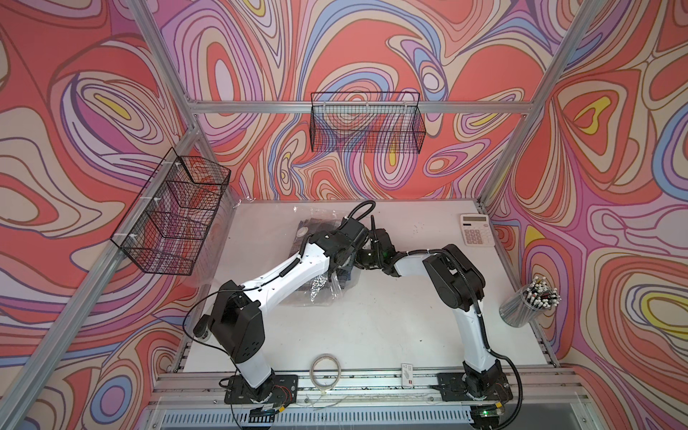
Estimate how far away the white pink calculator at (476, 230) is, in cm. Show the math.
True size ≈ 12.5 cm
Edges: (462, 232), (491, 227)
Size in pixels = sqrt((491 - 462)^2 + (232 - 227)^2) = 29 px
Focal length ≈ 260 px
Distance from the camera = focal length * true size / size in pixels = 260 * 12.5 / 29 = 112.1 cm
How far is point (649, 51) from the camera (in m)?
0.572
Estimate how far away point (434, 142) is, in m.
1.036
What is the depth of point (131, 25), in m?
0.708
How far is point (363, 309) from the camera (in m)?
0.912
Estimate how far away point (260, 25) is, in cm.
75.6
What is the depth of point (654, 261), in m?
0.561
